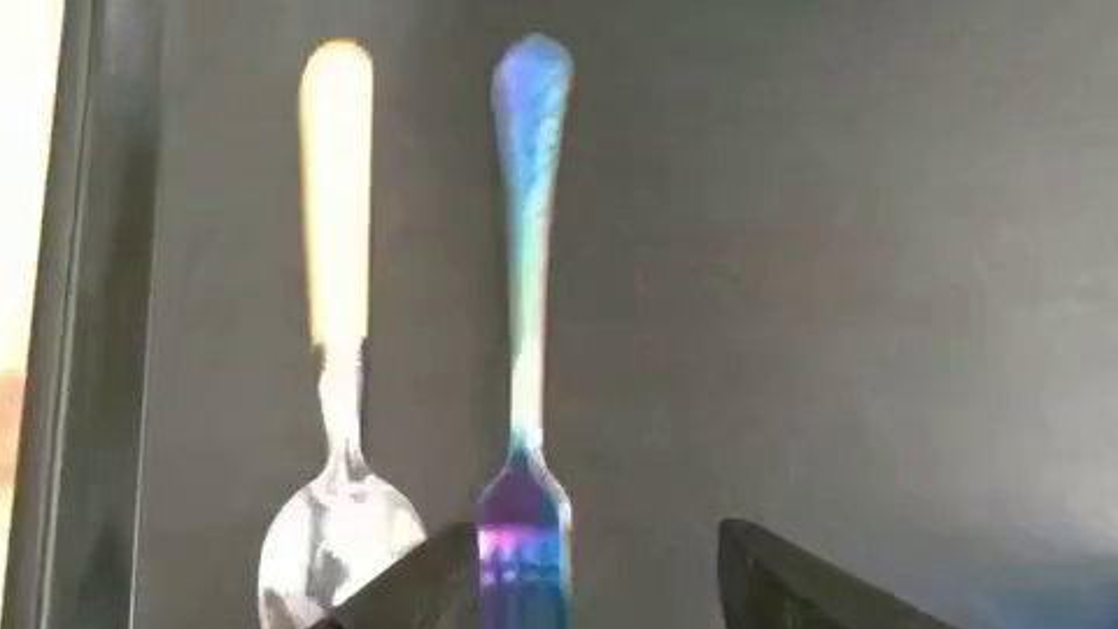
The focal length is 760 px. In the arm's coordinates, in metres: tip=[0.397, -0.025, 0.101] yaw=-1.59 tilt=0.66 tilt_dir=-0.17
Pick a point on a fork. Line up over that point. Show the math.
Fork: pixel (525, 523)
Going straight down, the gripper lands at: (531, 596)
Error right in the picture: about -0.001 m
Error up in the picture: about 0.020 m
Picture right, in the arm's axes = (cos(yaw), sin(yaw)) = (cos(-1.59), sin(-1.59)) = (-0.019, -1.000)
Picture up, in the arm's axes = (-sin(yaw), cos(yaw)) = (1.000, -0.019)
Move = error right * picture right + error up * picture up = -0.001 * (-0.019, -1.000) + 0.020 * (1.000, -0.019) = (0.020, 0.001) m
Target = tip + move = (0.397, -0.025) + (0.020, 0.001) = (0.417, -0.024) m
Distance to move = sqrt(0.020^2 + 0.001^2) = 0.02002 m
Lined up already (within 0.02 m)? 0.02002 >= 0.02, so no
